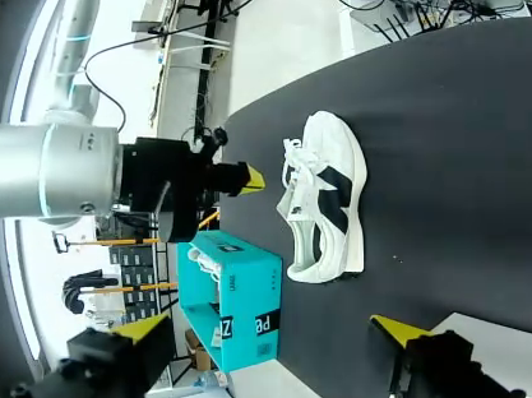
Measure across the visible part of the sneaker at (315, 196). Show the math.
Real size ≈ 12.2 cm
Opposite edges: (284, 195), (359, 198)
Apparent size = √((359 − 284)² + (198 − 195)²) = 75 px
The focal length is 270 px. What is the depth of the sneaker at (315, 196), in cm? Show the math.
Distance from the camera = focal length × real size / apparent size = 270 × 12.2 / 75 = 43.9 cm
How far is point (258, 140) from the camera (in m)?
0.700
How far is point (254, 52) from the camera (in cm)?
218.3
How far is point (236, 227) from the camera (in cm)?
83.3
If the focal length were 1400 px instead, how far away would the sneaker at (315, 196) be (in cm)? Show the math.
Distance from the camera = focal length × real size / apparent size = 1400 × 12.2 / 75 = 227.7 cm
